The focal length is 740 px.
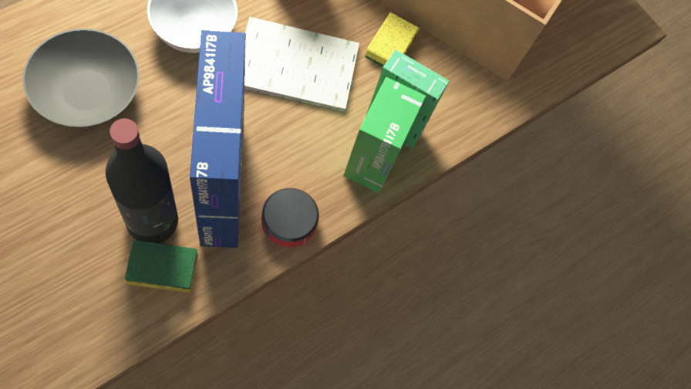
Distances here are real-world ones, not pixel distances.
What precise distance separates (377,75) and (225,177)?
1.539 ft

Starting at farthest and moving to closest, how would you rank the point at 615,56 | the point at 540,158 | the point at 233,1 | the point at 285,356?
the point at 540,158
the point at 285,356
the point at 615,56
the point at 233,1

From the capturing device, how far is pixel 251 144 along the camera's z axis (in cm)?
116.6

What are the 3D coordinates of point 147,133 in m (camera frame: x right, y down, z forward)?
(-0.306, -0.094, 1.149)

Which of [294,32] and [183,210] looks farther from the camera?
[294,32]

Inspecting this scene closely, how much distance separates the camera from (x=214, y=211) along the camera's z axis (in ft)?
3.137

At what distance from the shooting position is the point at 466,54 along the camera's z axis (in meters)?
1.279

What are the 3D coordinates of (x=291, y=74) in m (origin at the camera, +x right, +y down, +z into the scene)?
(-0.088, -0.195, 1.208)

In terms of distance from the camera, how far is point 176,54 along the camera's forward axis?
47.47 inches

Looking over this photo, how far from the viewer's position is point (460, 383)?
5.676 feet

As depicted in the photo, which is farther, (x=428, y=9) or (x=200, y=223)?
(x=428, y=9)

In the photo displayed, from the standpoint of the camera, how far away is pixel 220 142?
87.0 centimetres

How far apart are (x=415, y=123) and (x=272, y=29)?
0.300 m

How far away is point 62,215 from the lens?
1084 millimetres

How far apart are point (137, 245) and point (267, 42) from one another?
0.399m

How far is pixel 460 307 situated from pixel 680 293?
581 mm

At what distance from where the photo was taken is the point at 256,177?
114.8 centimetres
